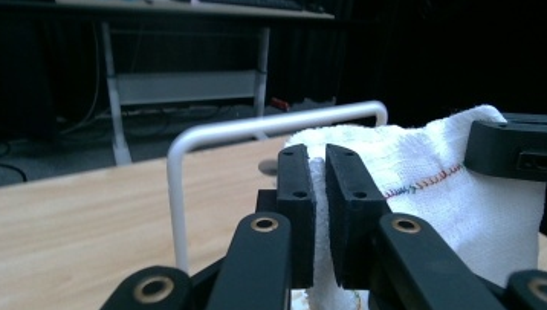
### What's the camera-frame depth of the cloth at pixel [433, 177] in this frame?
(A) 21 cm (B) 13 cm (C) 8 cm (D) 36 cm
B

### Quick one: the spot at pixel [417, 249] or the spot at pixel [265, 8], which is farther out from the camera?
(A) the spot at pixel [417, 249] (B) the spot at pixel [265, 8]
B

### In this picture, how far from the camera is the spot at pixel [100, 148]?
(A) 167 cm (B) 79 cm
A

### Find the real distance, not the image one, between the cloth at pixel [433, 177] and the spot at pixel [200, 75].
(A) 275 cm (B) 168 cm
B

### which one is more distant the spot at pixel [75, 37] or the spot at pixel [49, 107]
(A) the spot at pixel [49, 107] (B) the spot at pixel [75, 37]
B

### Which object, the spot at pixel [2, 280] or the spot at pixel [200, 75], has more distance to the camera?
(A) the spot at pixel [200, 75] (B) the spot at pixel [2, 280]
A

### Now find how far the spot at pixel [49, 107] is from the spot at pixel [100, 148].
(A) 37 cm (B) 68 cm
A

